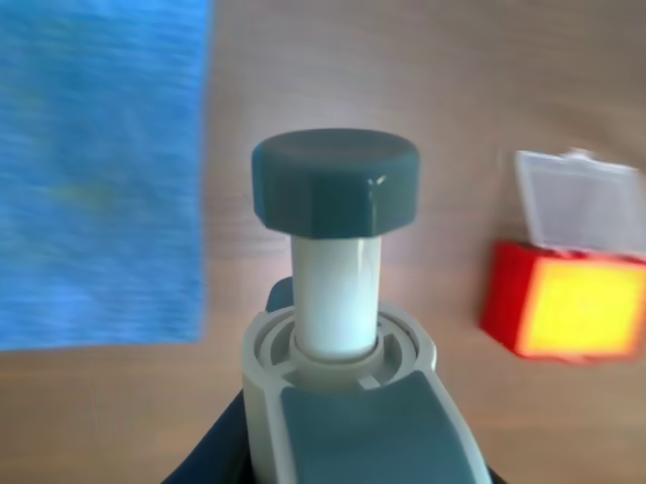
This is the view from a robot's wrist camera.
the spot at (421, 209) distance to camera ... 14.5 inches.
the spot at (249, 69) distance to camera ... 12.2 inches.
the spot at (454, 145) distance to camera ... 14.2 inches.
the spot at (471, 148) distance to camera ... 14.4 inches.
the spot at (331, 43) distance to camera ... 12.6 inches.
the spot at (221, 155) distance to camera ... 12.5 inches.
